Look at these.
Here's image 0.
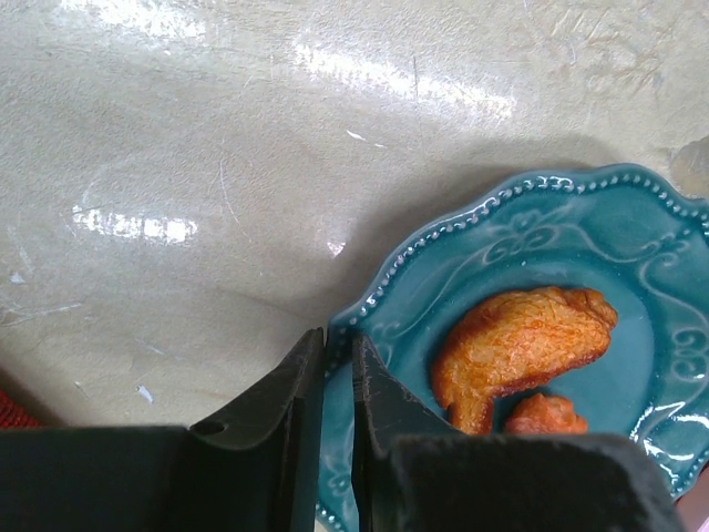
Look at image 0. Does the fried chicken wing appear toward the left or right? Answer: right
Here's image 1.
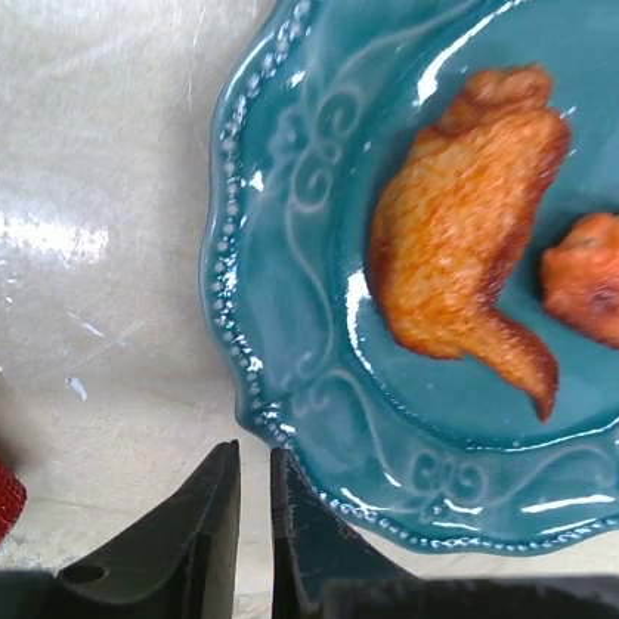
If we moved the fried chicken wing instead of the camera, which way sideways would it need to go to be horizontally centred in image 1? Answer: left
